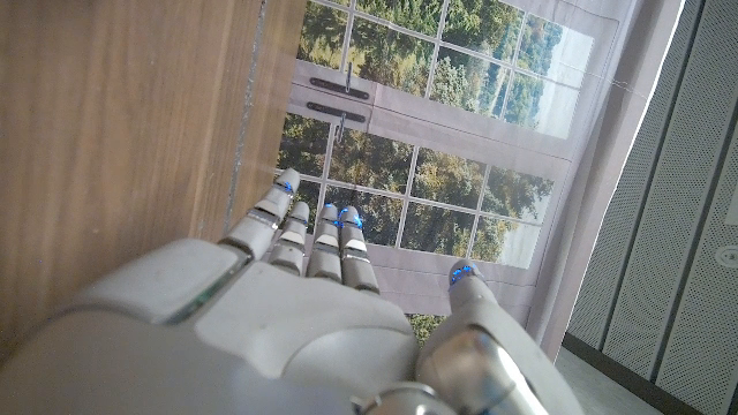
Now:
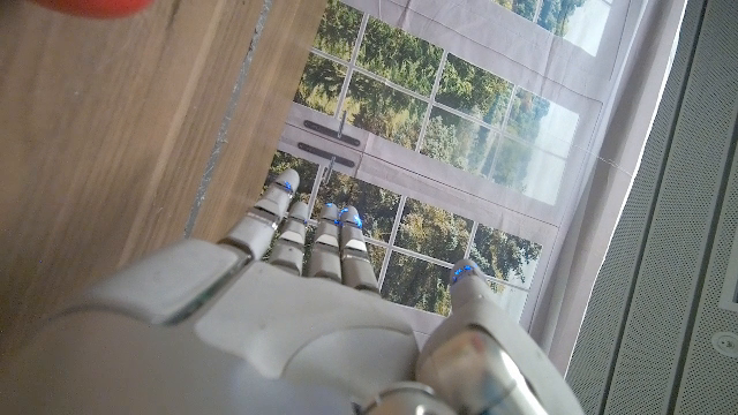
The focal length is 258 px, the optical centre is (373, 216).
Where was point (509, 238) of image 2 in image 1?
[521, 177]
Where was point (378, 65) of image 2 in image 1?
[380, 6]
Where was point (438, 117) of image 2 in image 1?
[446, 57]
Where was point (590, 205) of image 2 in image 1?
[603, 135]
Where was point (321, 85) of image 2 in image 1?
[322, 37]
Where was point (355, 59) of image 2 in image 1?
[355, 3]
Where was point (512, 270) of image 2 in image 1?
[525, 208]
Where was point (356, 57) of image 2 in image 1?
[356, 0]
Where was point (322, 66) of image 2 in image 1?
[321, 15]
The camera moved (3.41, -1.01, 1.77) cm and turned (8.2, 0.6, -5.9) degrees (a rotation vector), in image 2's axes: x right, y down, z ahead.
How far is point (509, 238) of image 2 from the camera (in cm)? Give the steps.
In image 1: (521, 177)
Lens distortion: small
With the camera's turn undone = (521, 177) rotated by (-8.2, -0.6, 5.9) degrees = (518, 229)
Disparity in x = 518 - 509 = 9 px, too small to triangulate
Depth ≈ 65.8 cm
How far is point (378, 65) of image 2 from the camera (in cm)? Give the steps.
In image 1: (380, 6)
Lens distortion: small, but non-square pixels can throw off triangulation
Depth ≈ 57.8 cm
